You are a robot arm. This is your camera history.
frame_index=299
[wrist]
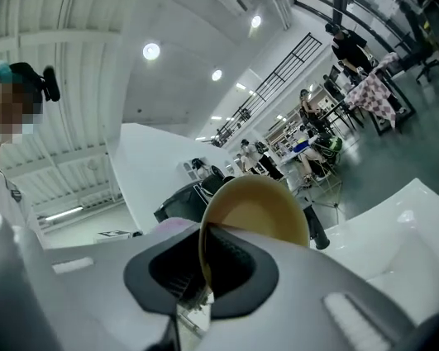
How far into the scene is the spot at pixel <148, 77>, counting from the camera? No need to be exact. Approx. 358 centimeters.
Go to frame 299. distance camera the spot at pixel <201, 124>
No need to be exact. Approx. 838 centimeters.
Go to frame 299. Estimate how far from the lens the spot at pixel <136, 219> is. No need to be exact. Approx. 139 centimeters.
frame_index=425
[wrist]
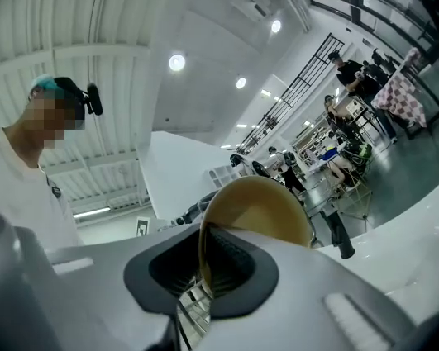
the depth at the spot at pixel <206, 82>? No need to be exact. Approx. 476 centimeters.
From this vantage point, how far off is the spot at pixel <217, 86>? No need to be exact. Approx. 526 centimeters.
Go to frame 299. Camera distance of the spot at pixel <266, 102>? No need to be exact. Approx. 492 centimeters.
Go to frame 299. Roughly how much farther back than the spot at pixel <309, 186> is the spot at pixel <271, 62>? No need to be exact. Approx. 264 centimeters.
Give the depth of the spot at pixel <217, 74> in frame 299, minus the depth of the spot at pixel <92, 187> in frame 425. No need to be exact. 202 centimeters.
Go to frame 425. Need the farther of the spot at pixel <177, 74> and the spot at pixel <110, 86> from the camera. The spot at pixel <177, 74>.
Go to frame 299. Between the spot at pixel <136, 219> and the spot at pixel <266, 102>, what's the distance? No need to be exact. Approx. 609 centimeters.
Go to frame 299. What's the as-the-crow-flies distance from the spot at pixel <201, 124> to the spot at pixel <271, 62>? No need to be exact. Approx. 575 centimeters.
